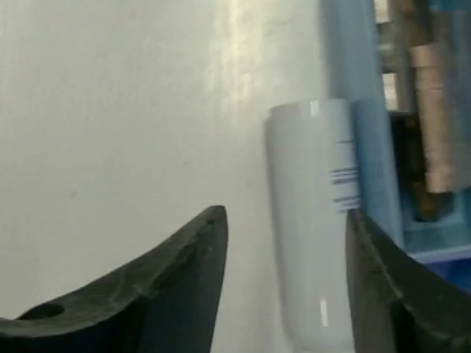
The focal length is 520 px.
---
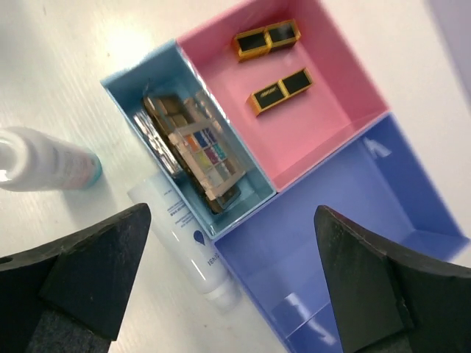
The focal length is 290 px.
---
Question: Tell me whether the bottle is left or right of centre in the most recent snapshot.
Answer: left

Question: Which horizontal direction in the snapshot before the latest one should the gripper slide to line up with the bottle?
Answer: right

